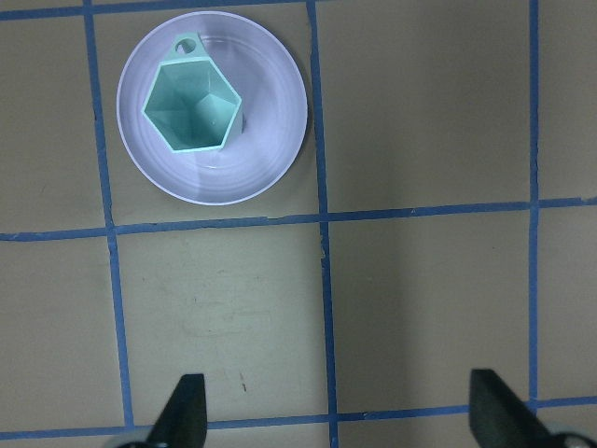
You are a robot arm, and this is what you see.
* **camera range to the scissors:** no scissors in view
